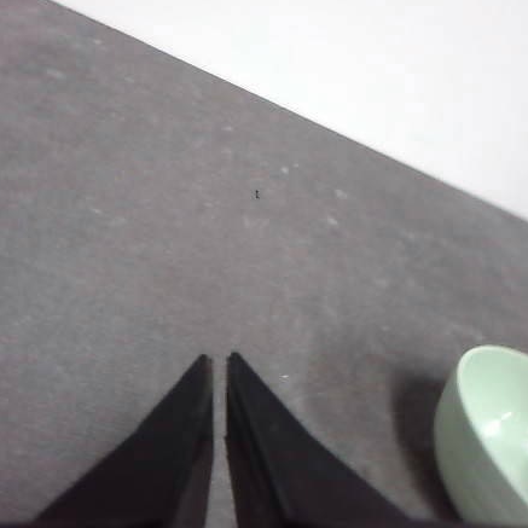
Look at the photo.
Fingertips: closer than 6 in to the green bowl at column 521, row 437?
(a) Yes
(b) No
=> (b) No
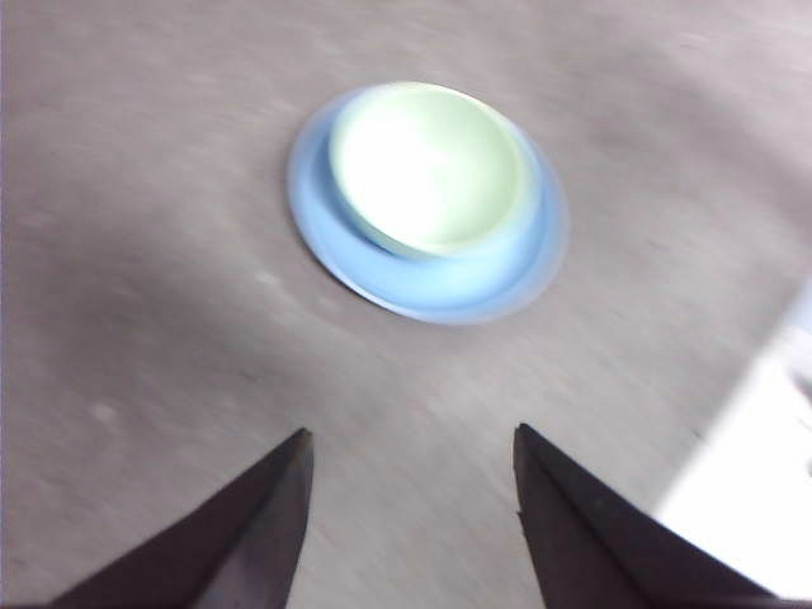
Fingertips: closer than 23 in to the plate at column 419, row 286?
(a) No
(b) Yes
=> (b) Yes
